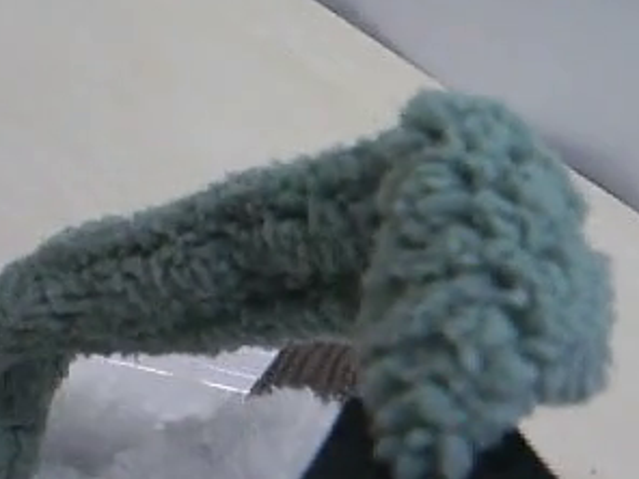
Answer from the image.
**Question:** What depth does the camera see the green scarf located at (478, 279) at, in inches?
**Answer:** about 4.1 in

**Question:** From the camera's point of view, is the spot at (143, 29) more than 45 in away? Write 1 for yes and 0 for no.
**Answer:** 0

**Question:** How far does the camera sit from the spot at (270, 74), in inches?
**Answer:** about 19.3 in

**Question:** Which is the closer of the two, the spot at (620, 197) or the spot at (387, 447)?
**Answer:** the spot at (387, 447)

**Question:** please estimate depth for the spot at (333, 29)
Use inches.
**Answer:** about 20.8 in

